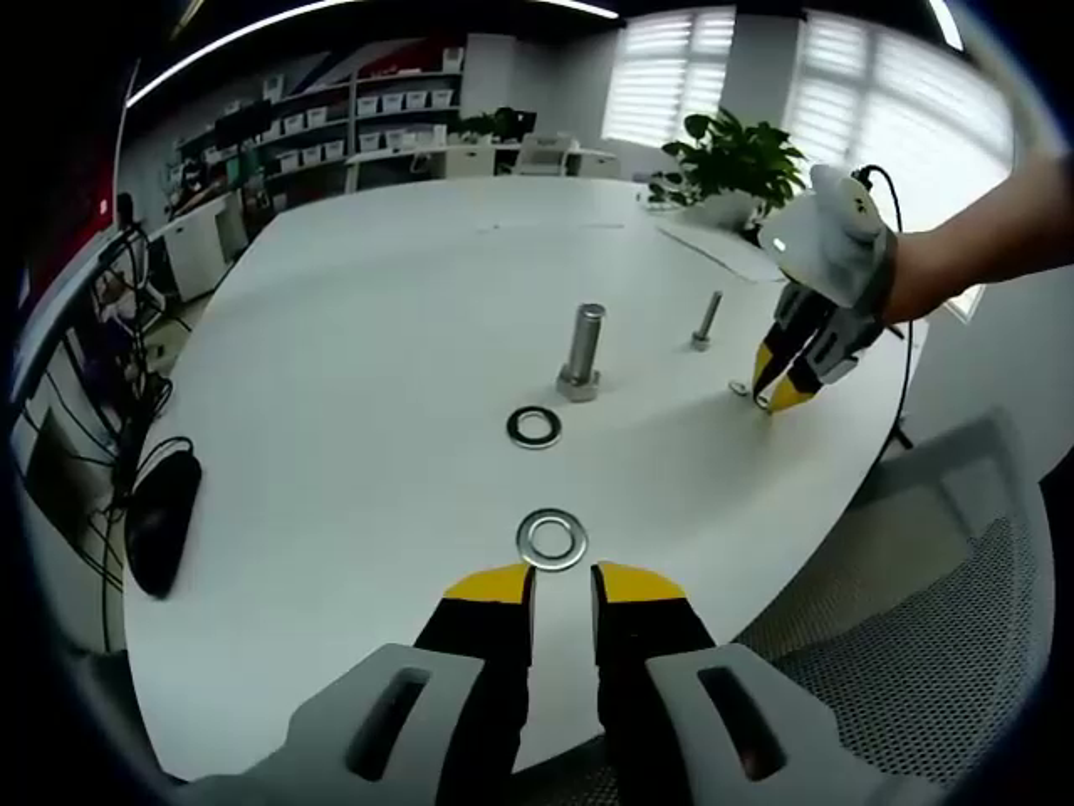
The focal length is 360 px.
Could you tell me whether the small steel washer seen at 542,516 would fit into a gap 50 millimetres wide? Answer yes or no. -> yes
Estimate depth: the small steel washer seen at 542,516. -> 18.9 centimetres
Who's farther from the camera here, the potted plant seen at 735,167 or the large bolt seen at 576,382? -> the potted plant
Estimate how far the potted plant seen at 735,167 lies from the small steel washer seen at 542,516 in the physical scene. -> 99.1 centimetres
